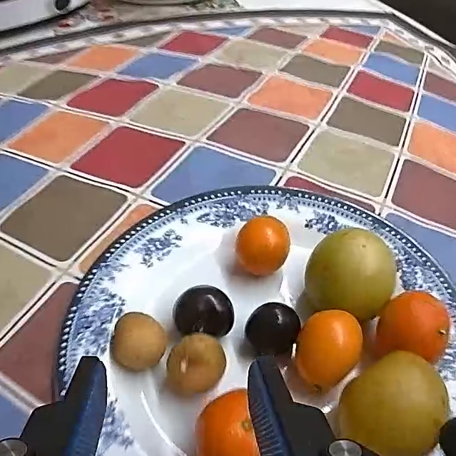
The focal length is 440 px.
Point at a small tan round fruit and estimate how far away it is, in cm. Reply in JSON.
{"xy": [140, 338], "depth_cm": 19.6}
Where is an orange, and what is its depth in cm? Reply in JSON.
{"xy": [227, 444], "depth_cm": 15.4}
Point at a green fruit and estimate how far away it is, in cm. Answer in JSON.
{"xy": [350, 273], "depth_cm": 19.6}
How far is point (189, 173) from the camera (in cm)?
31.0
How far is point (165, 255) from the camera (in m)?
0.25
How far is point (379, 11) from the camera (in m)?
0.61
